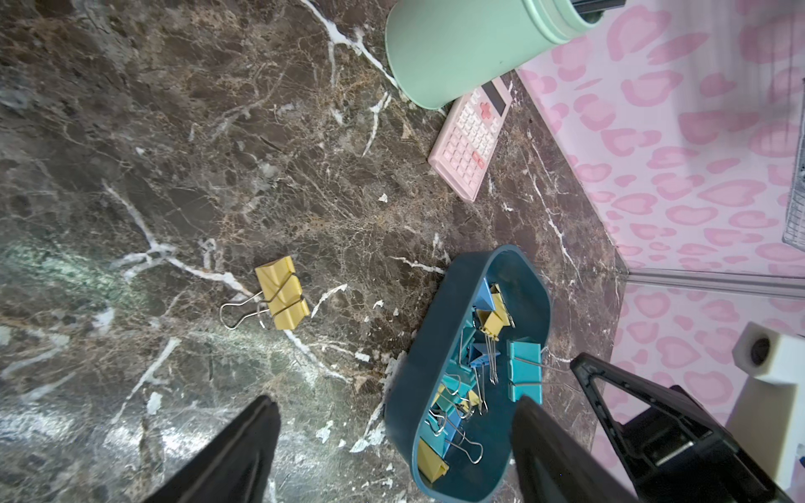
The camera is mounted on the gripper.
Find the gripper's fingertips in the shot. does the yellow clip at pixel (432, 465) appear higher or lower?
lower
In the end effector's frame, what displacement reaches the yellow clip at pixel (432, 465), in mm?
right 37, then down 204, then forward 91
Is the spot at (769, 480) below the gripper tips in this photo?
yes
